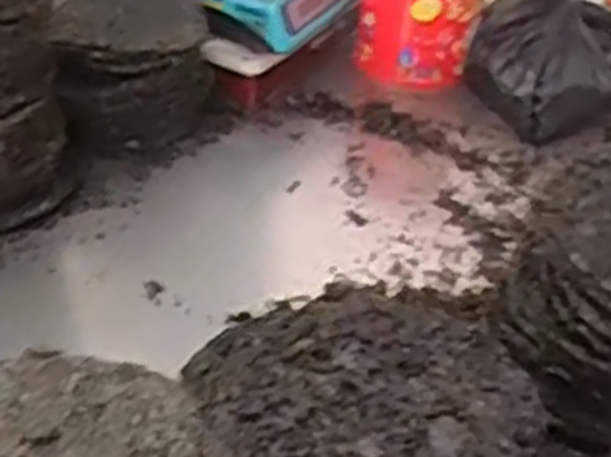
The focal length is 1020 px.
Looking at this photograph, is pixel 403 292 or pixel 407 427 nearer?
pixel 407 427

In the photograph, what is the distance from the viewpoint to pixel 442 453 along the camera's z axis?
626 mm

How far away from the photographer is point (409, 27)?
136.1cm

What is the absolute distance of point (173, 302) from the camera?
102.4 cm

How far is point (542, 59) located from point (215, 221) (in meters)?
0.47

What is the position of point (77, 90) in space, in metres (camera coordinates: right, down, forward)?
(-0.257, -0.156, 1.141)

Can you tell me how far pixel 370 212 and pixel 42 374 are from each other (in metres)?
0.65

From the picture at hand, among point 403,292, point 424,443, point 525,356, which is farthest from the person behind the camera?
point 403,292

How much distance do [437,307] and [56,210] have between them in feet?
1.39

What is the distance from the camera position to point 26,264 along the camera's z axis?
105.0cm

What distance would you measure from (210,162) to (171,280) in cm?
23.2

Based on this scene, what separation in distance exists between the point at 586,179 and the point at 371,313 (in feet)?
0.67

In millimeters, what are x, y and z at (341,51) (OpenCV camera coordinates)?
(51, -246, 1421)

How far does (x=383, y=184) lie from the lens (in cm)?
121.4

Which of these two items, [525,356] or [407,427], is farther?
[525,356]

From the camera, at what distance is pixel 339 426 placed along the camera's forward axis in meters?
0.64

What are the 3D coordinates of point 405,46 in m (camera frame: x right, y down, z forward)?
(0.134, -0.244, 1.372)

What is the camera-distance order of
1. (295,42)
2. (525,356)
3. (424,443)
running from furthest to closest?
(295,42) → (525,356) → (424,443)

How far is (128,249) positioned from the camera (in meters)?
1.07

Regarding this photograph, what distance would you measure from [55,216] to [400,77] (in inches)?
20.82

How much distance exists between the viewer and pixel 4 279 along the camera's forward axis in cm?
103.8

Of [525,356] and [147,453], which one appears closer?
[147,453]

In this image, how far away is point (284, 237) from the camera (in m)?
1.12
